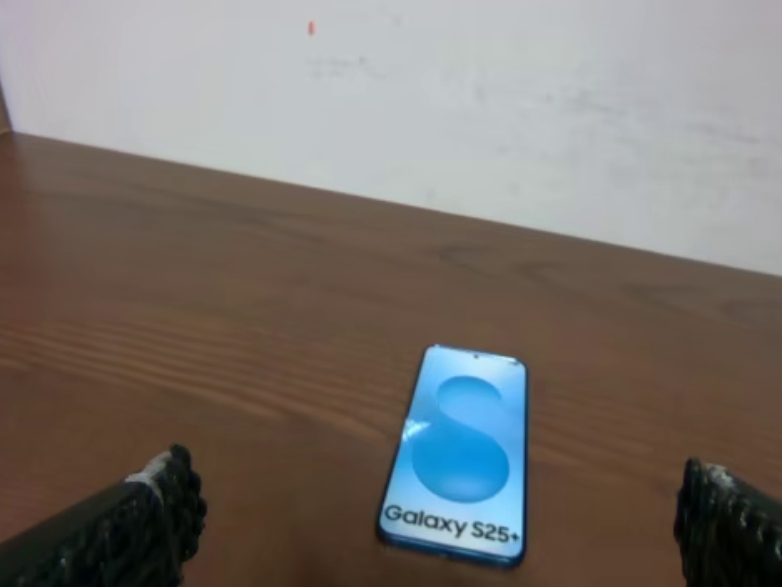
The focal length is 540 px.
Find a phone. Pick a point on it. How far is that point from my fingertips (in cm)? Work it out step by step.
Where the fingertips would meet: pixel (438, 493), depth ≈ 9.5 cm
Phone: pixel (458, 455), depth ≈ 31.0 cm
Forward = object depth - fingertip depth = 31.0 - 9.5 = 21.5 cm
Right of the fingertips ≈ 0.9 cm
Down from the fingertips ≈ 5.4 cm
Straight-line distance = √(forward² + right² + down²) = √(21.5² + 0.9² + 5.4²) = 22.2 cm
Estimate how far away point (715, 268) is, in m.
0.606
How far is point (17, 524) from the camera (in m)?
0.244
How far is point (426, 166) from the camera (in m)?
0.596
